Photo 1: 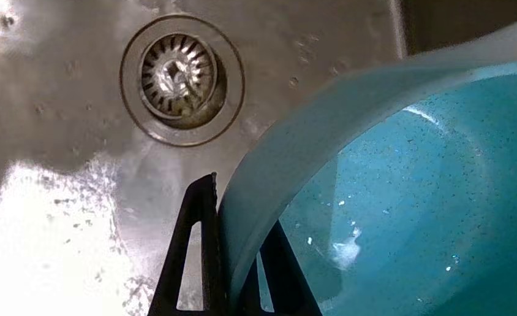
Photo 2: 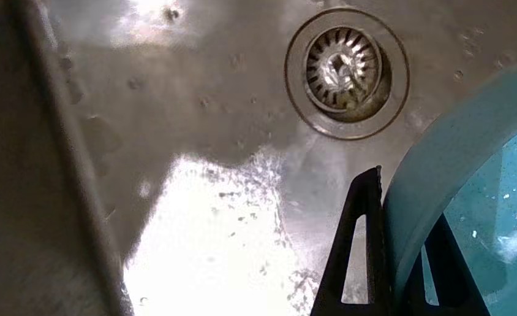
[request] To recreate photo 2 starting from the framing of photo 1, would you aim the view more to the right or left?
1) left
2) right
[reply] 1
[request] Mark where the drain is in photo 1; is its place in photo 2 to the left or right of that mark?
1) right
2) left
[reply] 1
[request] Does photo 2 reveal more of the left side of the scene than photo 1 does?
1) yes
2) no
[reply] 1
